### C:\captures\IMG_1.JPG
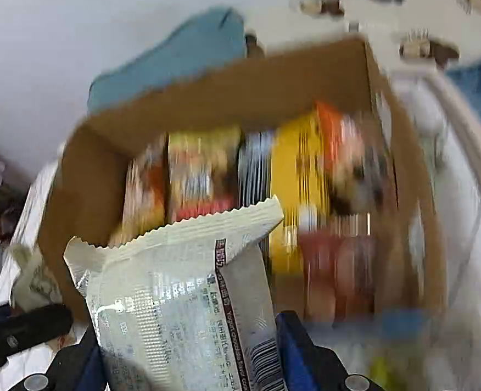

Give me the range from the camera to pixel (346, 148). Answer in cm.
27.2 centimetres.
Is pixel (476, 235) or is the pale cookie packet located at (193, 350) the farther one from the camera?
Pixel (476, 235).
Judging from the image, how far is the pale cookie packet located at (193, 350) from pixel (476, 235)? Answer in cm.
27.4 centimetres.
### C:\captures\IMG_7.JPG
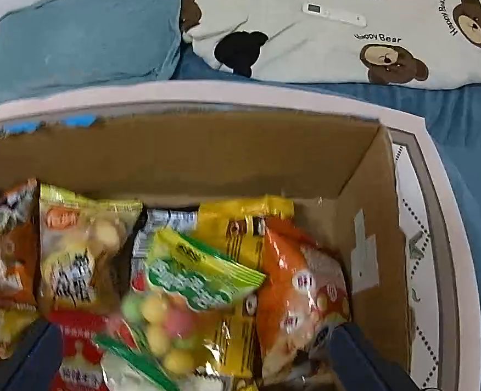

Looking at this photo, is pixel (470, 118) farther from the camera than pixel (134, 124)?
Yes.
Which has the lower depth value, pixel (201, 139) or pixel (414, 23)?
Pixel (201, 139).
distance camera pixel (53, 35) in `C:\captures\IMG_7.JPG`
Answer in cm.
80.2 centimetres.
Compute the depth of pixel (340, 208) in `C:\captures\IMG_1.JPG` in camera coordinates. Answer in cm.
27.7 centimetres.
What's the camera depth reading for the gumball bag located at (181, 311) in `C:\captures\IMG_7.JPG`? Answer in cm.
17.2 centimetres.
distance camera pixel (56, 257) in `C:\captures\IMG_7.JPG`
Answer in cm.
21.4 centimetres.
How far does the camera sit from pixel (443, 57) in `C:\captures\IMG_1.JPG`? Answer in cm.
73.7 centimetres.
